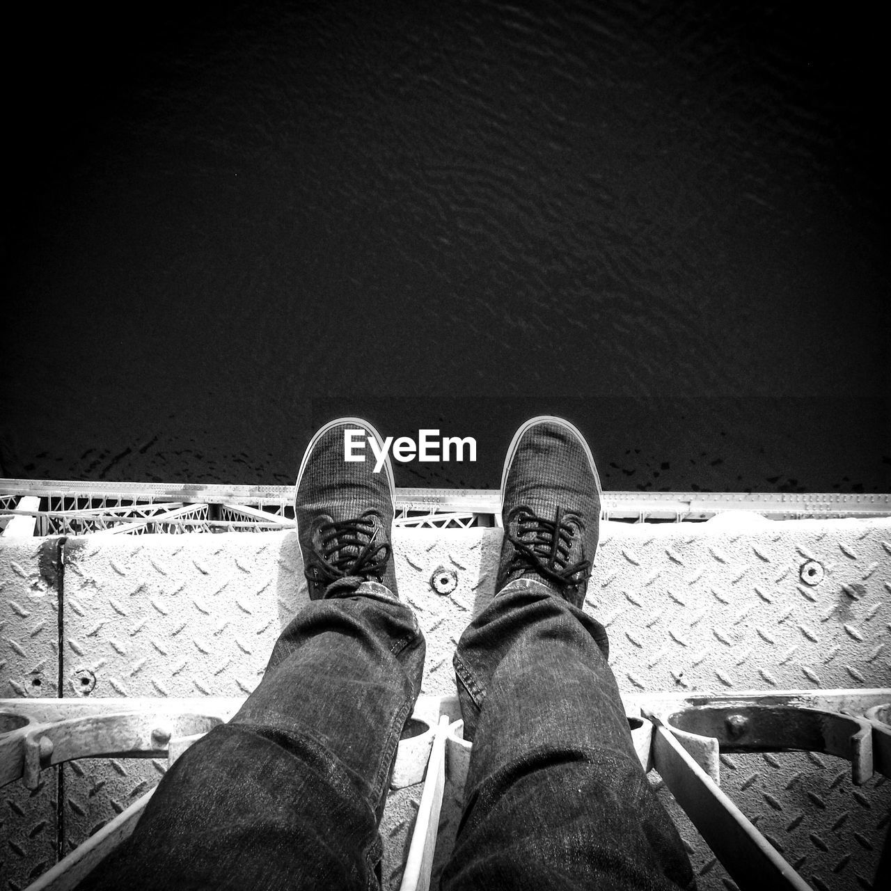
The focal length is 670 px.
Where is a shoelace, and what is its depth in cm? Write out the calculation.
Location: (349, 551)
Edges: (306, 565), (388, 541)
Size in pixels = sqrt((388 - 306)**2 + (565 - 541)**2) = 85 px
Physical size ~ 8.8 cm
Distance = focal length * physical size / size in pixels = 670 * 8.8 / 85 = 69.4 cm
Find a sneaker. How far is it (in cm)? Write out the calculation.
Location: (549, 508)
Edges: (547, 415), (557, 594)
Size in pixels = sqrt((557 - 547)**2 + (594 - 415)**2) = 179 px
Physical size ~ 20.2 cm
Distance = focal length * physical size / size in pixels = 670 * 20.2 / 179 = 75.6 cm
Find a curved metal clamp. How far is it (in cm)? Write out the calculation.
Location: (770, 734)
Edges: (665, 725), (871, 741)
Size in pixels = sqrt((871 - 665)**2 + (741 - 725)**2) = 207 px
Physical size ~ 18.2 cm
Distance = focal length * physical size / size in pixels = 670 * 18.2 / 207 = 58.9 cm
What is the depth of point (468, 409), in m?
1.027
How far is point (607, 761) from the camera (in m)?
0.468
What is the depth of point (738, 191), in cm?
99.2
